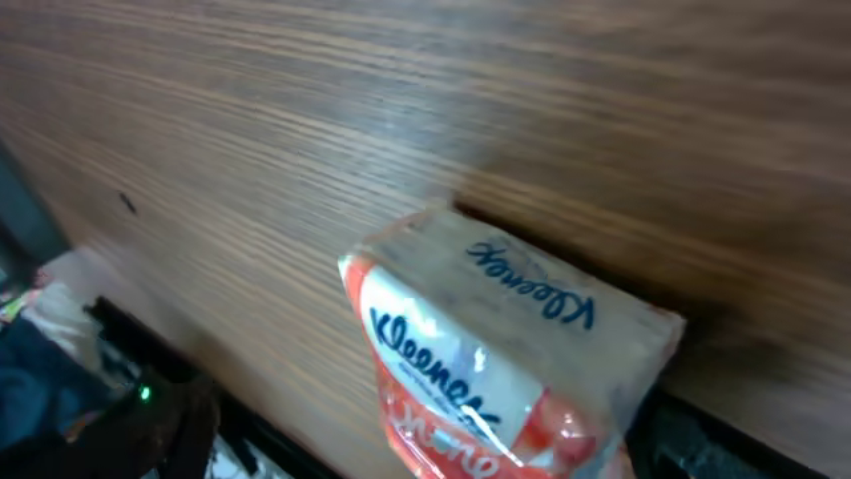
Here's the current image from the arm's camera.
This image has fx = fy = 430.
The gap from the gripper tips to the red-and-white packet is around 3.7 cm.
